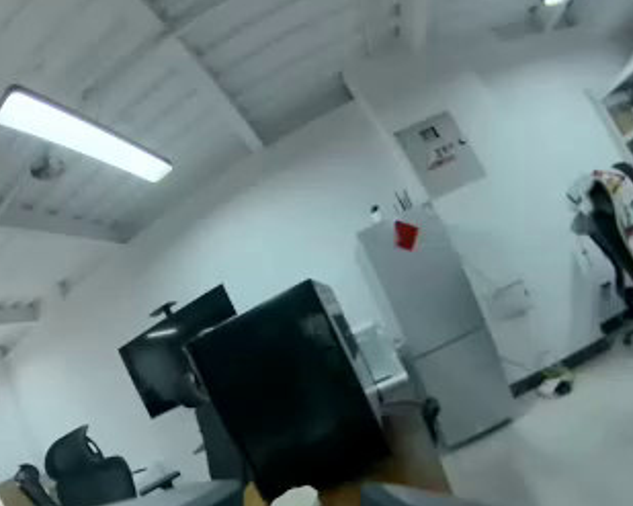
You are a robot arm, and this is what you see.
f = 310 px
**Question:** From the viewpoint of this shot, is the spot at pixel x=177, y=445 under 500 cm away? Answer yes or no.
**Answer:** Yes.

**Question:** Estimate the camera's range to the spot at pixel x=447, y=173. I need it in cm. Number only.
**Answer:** 224

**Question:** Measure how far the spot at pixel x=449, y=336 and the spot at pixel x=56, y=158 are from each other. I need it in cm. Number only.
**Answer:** 258

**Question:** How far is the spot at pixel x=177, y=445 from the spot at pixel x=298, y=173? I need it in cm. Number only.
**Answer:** 282

